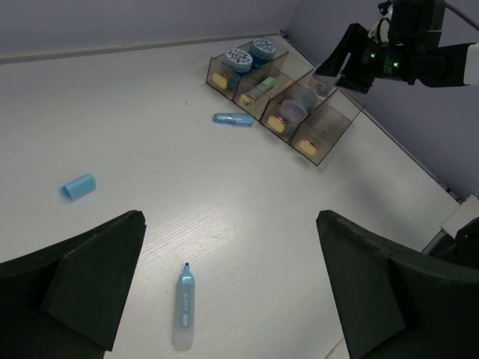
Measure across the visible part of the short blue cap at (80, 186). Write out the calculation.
True span ≈ 4.3 cm
Opposite edges: (65, 194), (94, 180)
Apparent span = √((94 - 65)² + (194 - 180)²) = 32 px
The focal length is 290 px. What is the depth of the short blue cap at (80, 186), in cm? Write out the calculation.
Depth = focal length × true span / apparent span = 290 × 4.3 / 32 = 39.0 cm
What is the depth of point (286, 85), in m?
0.737
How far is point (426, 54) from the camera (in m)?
0.433
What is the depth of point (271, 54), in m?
0.685
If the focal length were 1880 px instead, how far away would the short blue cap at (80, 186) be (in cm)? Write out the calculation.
Depth = focal length × true span / apparent span = 1880 × 4.3 / 32 = 252.6 cm
